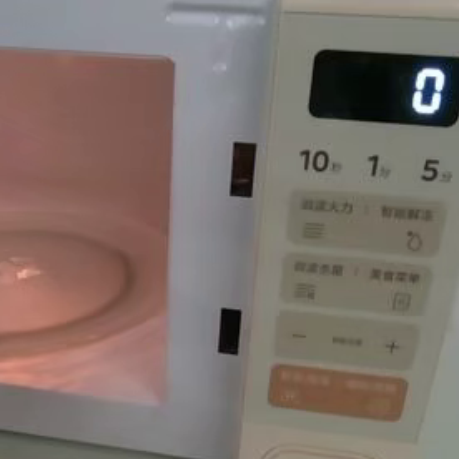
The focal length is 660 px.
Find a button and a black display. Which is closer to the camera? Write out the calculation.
Button: at (311, 338), depth ≈ 31.2 cm
Black display: at (360, 85), depth ≈ 25.7 cm
Depths: 25.7 < 31.2
Closer to the camera: black display
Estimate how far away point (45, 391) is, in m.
0.37
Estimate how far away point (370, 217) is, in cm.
28.0
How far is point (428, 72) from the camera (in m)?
0.25
